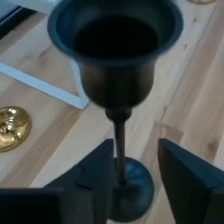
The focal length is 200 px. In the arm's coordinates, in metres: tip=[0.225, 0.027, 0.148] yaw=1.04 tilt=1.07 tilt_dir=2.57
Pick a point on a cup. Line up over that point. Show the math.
Cup: pixel (114, 43)
Where the gripper would land: (137, 149)
Error right in the picture ≈ -0.015 m
Error up in the picture ≈ 0.005 m
Picture right, in the arm's axes = (cos(yaw), sin(yaw)) = (cos(1.04), sin(1.04)) = (0.506, 0.862)
Picture up, in the arm's axes = (-sin(yaw), cos(yaw)) = (-0.862, 0.506)
Move = error right × picture right + error up × picture up = -0.015 × (0.506, 0.862) + 0.005 × (-0.862, 0.506) = (-0.012, -0.010) m
New position = tip + move = (0.225, 0.027) + (-0.012, -0.010) = (0.213, 0.017) m
Distance to move = √((-0.012)² + (-0.010)²) = 0.016 m
Already lined up (within 0.02 m)? 0.016 < 0.02, so yes
